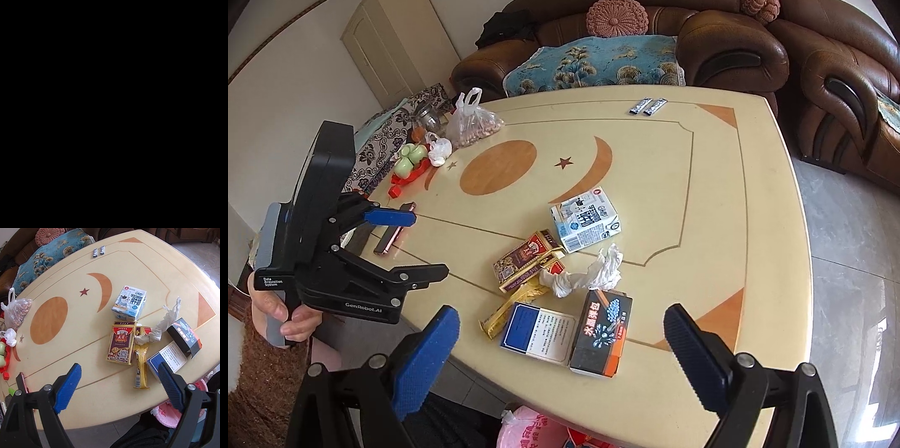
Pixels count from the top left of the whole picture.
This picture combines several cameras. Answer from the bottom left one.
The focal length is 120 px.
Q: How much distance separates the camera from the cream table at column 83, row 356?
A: 12.1 inches, roughly.
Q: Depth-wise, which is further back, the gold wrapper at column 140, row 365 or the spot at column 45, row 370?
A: Looks like the spot at column 45, row 370.
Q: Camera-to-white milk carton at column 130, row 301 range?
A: Roughly 10.6 inches.
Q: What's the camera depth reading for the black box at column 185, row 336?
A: The depth is 8.5 inches.
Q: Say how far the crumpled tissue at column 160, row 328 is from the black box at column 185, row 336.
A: About 2.4 inches.
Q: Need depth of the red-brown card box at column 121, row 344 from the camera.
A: Maybe 10.2 inches.
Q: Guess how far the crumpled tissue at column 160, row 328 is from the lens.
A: I'd estimate 9.2 inches.
